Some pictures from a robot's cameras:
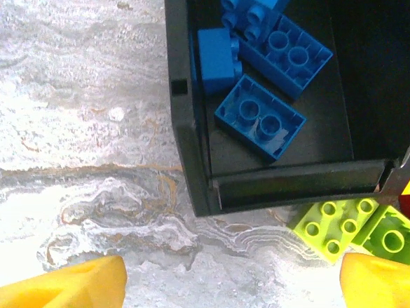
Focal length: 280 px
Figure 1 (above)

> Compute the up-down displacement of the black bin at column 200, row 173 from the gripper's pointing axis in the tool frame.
1.2 centimetres up
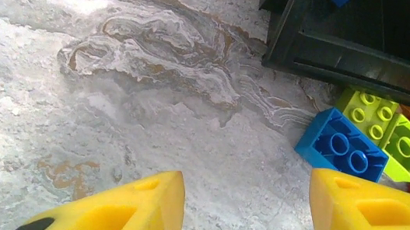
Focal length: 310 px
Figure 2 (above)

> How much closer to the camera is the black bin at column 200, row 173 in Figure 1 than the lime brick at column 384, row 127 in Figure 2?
6.8 centimetres
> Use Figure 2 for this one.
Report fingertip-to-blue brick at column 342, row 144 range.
11.1 centimetres
